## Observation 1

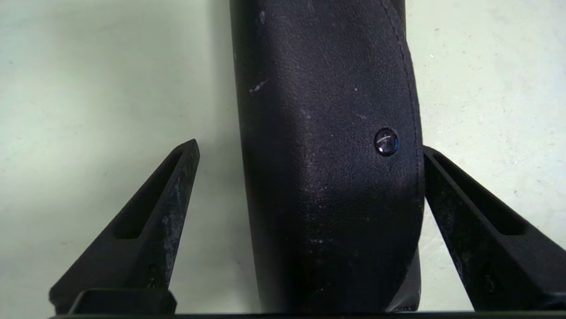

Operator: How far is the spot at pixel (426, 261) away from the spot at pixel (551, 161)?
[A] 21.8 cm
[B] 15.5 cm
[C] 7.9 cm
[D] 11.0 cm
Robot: C
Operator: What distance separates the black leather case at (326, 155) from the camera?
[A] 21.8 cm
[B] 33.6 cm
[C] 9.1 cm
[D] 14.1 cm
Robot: C
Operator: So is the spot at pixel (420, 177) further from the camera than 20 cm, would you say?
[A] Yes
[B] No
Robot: B
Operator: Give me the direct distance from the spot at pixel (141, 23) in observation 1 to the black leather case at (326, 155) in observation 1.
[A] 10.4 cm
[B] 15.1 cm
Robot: A
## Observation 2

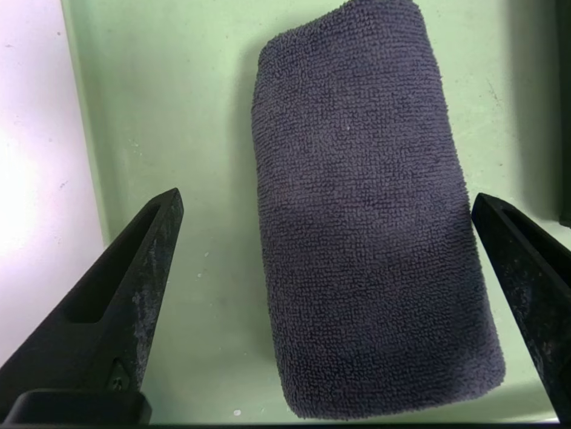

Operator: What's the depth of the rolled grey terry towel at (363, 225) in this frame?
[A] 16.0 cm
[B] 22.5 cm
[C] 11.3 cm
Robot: C
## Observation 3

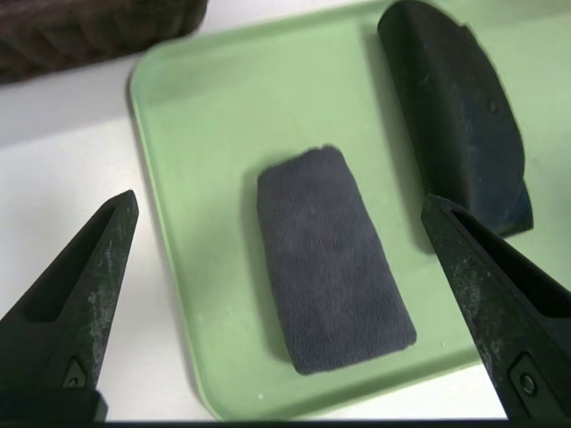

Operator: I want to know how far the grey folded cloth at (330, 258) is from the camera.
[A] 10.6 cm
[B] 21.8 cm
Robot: B
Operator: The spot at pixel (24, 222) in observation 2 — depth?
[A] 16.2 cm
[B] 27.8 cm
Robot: A
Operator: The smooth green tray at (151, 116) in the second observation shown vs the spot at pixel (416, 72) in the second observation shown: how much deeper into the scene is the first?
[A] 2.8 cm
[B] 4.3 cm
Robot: B
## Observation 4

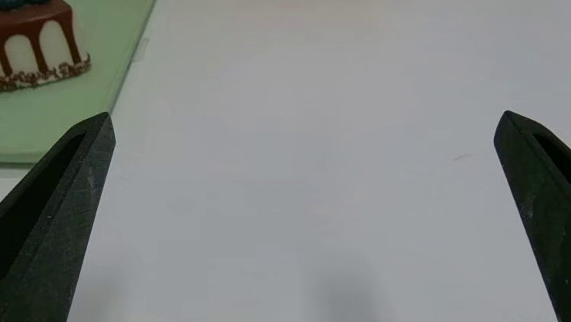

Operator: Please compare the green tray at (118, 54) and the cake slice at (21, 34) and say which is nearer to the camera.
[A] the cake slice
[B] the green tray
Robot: A
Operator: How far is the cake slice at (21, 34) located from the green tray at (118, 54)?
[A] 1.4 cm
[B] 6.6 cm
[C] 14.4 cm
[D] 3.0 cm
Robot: B
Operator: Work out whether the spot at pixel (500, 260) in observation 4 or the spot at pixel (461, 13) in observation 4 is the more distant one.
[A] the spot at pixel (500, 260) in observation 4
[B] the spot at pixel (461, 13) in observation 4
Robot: B
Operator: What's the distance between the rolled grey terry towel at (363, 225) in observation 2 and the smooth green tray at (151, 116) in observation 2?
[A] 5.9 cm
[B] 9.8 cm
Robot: B
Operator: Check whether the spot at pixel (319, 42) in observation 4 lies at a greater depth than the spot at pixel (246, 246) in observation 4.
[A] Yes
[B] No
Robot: A
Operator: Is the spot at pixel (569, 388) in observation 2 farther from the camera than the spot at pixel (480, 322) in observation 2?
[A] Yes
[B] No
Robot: B
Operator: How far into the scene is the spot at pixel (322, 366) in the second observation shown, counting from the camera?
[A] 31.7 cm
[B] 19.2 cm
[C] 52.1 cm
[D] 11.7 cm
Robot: D
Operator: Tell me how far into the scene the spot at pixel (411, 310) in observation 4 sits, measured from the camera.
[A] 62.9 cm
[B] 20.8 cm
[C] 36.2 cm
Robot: B
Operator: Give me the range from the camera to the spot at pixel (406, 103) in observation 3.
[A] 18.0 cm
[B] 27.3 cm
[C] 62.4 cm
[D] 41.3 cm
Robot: B
